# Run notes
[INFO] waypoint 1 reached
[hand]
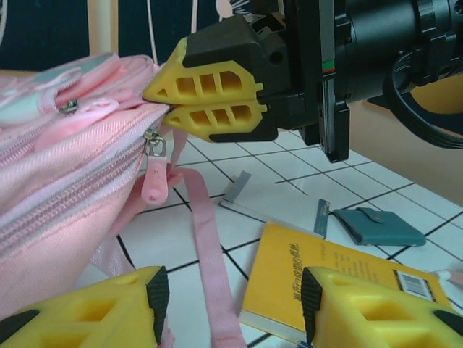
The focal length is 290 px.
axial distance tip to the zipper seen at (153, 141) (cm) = 6.7
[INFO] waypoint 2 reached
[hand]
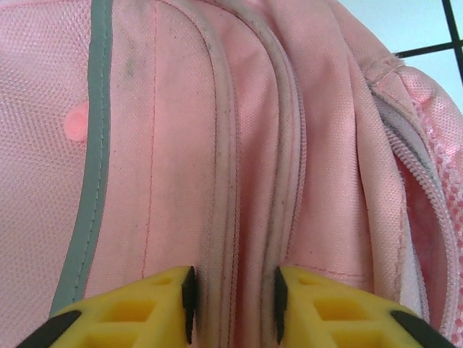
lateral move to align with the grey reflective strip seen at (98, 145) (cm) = 5.3 left
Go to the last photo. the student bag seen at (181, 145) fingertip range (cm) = 5.0
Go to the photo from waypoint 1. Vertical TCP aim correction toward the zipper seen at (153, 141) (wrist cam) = up
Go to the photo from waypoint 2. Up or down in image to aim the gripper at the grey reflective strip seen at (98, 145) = up
